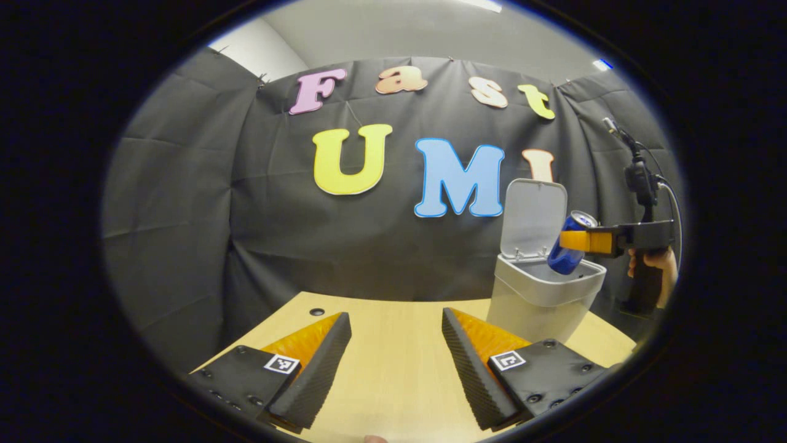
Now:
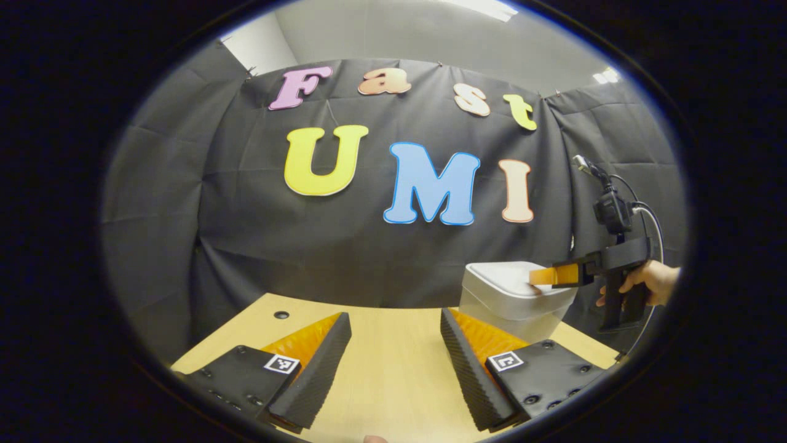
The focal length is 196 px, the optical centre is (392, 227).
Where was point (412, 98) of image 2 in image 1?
[430, 94]
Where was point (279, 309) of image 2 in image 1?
[314, 306]
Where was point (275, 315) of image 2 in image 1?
[311, 312]
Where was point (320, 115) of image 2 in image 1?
[342, 117]
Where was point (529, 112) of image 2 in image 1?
[545, 101]
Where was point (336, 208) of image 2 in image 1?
[367, 205]
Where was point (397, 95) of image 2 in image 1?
[415, 92]
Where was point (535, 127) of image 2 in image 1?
[553, 115]
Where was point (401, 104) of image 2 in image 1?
[421, 100]
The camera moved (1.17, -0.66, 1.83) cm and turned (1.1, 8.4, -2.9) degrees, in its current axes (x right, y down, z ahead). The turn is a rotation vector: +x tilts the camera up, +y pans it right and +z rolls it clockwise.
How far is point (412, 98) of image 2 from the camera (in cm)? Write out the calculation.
In image 1: (430, 94)
Lens distortion: too large to triangulate
Depth ≈ 68.9 cm
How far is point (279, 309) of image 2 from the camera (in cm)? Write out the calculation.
In image 1: (314, 306)
Lens distortion: too large to triangulate
Depth ≈ 59.1 cm
